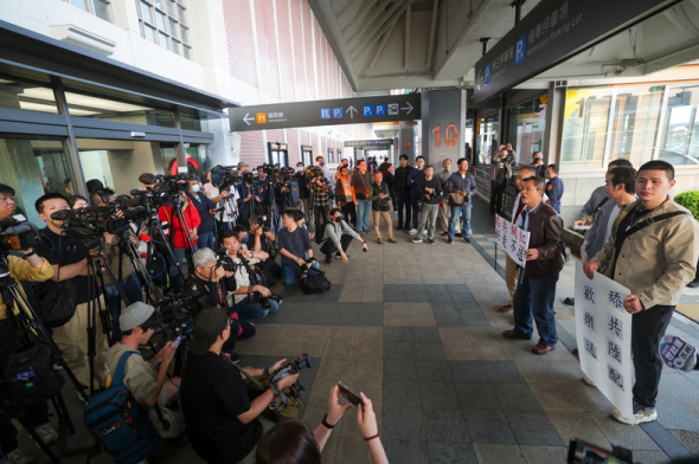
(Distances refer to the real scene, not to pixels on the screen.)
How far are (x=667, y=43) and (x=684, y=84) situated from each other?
292cm

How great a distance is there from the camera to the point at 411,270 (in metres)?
6.23

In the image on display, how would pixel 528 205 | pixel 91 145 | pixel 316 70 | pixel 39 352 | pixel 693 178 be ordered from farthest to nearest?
pixel 316 70, pixel 693 178, pixel 91 145, pixel 528 205, pixel 39 352

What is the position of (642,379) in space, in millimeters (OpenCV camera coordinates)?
(2366, 1190, 2566)

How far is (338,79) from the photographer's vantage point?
25.3 metres

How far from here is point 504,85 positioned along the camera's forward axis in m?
4.81

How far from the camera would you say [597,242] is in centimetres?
344

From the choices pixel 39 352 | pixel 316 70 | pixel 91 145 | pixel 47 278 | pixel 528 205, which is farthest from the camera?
pixel 316 70

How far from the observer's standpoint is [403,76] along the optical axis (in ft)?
41.8

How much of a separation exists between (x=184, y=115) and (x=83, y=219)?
553cm

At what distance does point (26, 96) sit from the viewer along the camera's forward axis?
13.5ft

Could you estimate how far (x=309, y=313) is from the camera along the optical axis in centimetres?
471

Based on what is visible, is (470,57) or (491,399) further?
(470,57)

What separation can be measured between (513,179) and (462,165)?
517 centimetres

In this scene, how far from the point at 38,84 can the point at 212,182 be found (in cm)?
302

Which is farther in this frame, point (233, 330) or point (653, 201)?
point (233, 330)

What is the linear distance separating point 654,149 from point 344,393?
10948 millimetres

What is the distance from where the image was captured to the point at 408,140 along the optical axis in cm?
2197

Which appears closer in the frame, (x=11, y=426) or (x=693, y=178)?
(x=11, y=426)

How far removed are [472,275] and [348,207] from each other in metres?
4.17

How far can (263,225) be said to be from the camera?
6697mm

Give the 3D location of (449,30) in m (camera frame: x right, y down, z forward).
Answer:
(2.65, -5.34, 8.44)

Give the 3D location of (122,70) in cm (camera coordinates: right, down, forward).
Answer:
(-335, -239, 475)
